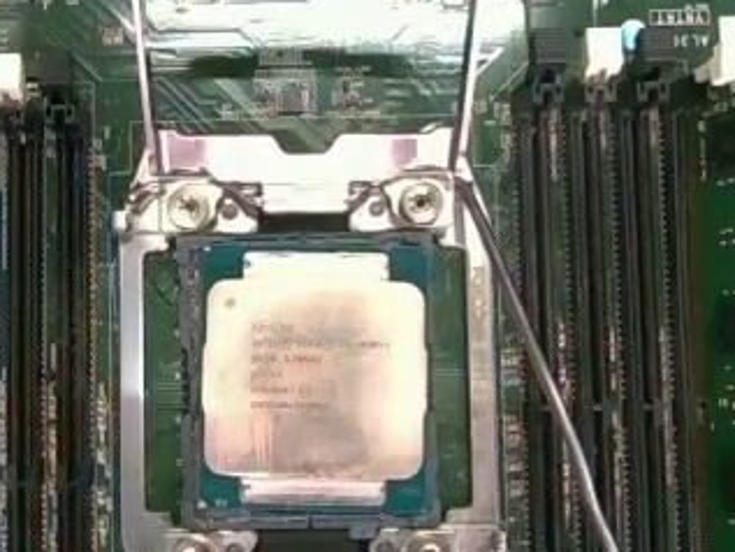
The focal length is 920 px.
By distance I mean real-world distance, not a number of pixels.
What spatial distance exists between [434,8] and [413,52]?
0.034ft

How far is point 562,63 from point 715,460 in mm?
81

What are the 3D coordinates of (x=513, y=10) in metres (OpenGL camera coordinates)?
(0.030, 0.056, -0.197)

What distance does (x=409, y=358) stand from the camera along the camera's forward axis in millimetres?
181

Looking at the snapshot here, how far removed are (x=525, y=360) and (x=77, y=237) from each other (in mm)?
94

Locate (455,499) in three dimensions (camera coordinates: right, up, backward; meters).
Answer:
(0.017, -0.045, -0.187)

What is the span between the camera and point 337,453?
179 mm

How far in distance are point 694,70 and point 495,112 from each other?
0.127 feet

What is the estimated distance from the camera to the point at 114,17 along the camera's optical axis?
0.189 m

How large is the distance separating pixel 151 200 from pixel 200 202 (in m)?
0.011

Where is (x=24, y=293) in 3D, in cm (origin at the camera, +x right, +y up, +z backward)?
(-7.0, -0.4, -18.1)

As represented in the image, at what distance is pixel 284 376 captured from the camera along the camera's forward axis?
7.06 inches

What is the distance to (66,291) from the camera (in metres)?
0.182

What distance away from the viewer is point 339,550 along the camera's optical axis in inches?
7.22

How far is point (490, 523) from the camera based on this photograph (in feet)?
0.613

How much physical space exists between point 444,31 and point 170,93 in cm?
5.9

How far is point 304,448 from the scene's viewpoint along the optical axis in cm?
17.9

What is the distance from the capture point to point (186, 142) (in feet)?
0.580
